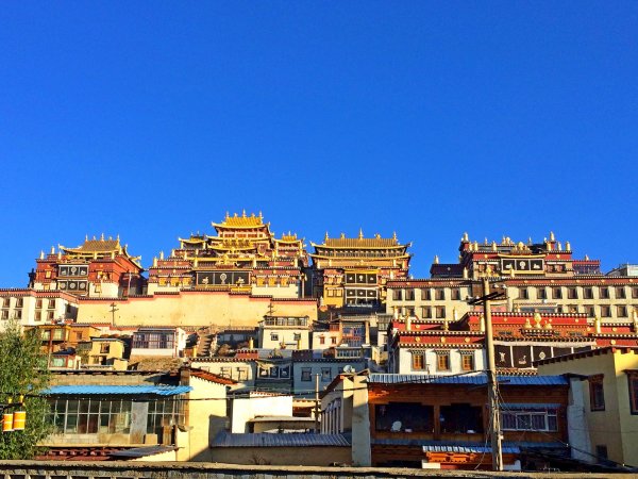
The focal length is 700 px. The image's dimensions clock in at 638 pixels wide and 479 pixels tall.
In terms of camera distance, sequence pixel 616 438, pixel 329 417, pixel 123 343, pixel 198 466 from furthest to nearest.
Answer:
pixel 123 343, pixel 329 417, pixel 616 438, pixel 198 466

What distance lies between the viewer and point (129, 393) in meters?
35.9

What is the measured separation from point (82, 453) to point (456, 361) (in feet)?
91.5

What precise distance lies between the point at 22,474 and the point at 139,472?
3.43 metres

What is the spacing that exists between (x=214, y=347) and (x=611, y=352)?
2051 inches

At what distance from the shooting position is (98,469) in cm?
1911

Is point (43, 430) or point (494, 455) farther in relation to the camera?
point (43, 430)

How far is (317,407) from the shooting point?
49938 millimetres

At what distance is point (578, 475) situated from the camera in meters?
17.2

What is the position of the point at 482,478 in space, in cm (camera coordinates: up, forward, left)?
(-582, 1698, -398)

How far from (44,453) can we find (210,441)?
26.2 ft

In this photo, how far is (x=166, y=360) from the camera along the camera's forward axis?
70.8 meters

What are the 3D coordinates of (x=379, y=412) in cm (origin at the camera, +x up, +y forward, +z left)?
(-893, 3597, -310)

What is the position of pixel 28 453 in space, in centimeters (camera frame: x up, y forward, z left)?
(-937, 3045, 1272)

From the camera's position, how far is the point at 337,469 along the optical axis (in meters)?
17.9

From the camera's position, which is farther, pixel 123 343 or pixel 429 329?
pixel 123 343

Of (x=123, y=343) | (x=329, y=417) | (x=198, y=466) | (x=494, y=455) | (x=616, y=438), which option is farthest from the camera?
(x=123, y=343)

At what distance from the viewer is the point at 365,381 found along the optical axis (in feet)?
118

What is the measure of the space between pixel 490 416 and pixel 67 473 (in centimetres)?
1354

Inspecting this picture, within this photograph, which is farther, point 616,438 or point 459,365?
point 459,365

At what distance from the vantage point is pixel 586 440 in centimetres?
3419

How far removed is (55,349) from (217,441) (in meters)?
44.6

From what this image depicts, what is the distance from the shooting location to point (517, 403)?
35.4 m
